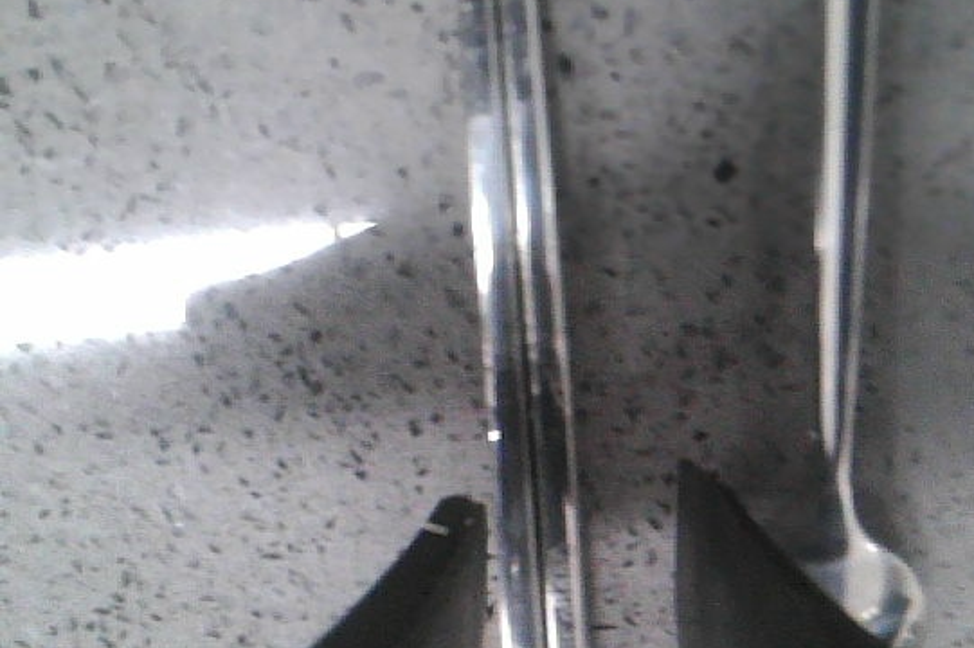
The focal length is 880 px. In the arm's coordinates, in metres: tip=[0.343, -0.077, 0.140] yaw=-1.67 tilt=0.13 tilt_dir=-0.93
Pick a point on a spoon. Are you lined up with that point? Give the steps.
Spoon: at (866, 578)
Spot straight below the gripper: (576, 476)
Error right in the picture ≈ 0.050 m
Error up in the picture ≈ -0.023 m
Picture right, in the arm's axes = (cos(yaw), sin(yaw)) = (cos(-1.67), sin(-1.67)) = (-0.099, -0.995)
Picture up, in the arm's axes = (-sin(yaw), cos(yaw)) = (0.995, -0.099)
Move = error right · picture right + error up · picture up = 0.050 · (-0.099, -0.995) + (-0.023) · (0.995, -0.099) = (-0.028, -0.047) m
New position = tip + move = (0.343, -0.077) + (-0.028, -0.047) = (0.315, -0.124) m
Length of the move = √((-0.028)² + (-0.047)²) = 0.055 m
Lined up (within 0.02 m)? 0.055 ≥ 0.02, so no
